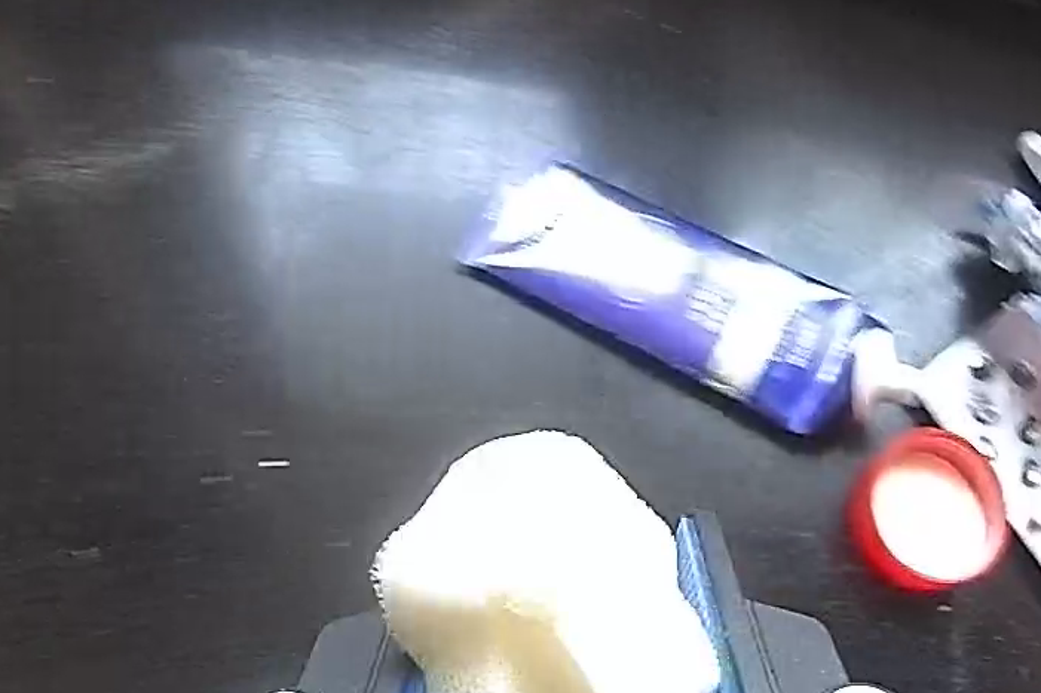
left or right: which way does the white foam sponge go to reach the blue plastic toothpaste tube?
right
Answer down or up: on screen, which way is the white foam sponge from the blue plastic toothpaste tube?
down
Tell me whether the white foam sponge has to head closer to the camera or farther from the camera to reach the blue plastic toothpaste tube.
farther
